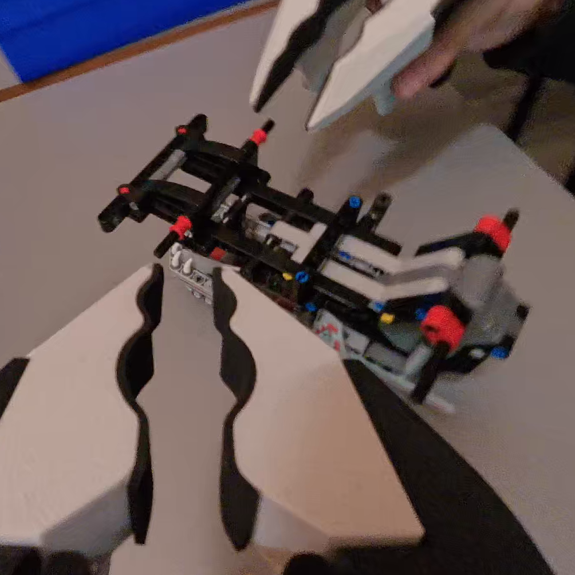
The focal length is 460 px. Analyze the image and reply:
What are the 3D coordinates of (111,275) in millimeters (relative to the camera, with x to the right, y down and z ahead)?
(-123, -8, 302)

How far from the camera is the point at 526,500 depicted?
224 millimetres

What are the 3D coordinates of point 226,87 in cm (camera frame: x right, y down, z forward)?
(-5.9, -17.6, 42.0)

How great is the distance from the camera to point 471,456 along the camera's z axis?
236mm

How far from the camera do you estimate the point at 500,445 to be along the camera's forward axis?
0.238 m

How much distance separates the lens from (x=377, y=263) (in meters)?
0.214

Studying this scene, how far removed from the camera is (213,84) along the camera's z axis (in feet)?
1.392

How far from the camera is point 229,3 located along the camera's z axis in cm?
49.9

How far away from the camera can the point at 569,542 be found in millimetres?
215

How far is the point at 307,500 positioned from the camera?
6.9cm

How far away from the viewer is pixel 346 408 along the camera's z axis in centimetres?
8.7
